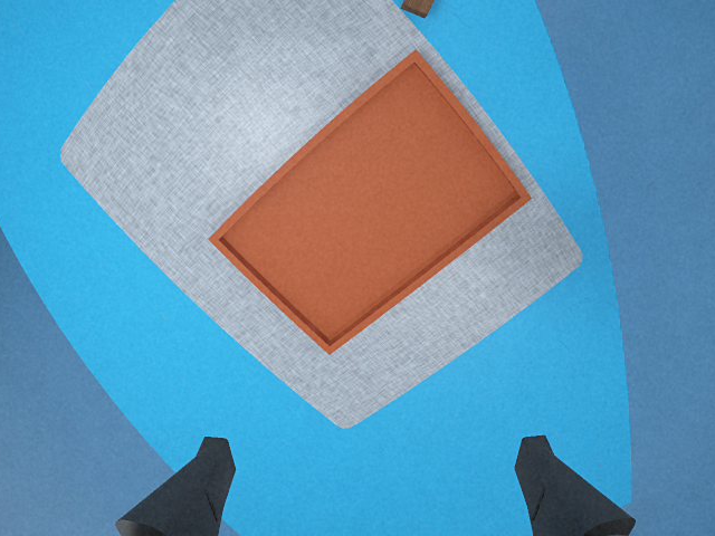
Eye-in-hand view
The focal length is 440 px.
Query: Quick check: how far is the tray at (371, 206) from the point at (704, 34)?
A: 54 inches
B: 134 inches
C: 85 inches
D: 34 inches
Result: A
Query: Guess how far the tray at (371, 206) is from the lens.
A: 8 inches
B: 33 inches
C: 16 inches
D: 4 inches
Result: C
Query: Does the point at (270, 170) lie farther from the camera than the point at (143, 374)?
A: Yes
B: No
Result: B
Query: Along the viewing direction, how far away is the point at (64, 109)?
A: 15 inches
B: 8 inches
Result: A
